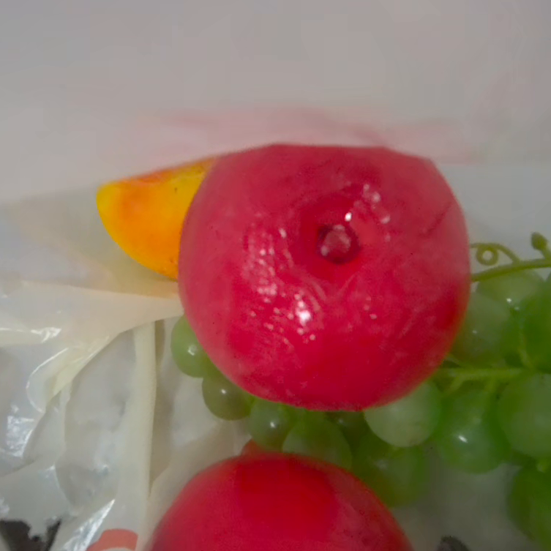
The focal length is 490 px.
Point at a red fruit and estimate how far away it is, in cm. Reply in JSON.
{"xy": [324, 238], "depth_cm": 7.9}
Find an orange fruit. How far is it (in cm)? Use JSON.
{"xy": [144, 205], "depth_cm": 14.8}
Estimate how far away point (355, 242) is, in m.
0.079
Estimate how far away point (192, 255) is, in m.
0.091
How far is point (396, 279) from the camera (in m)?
0.079
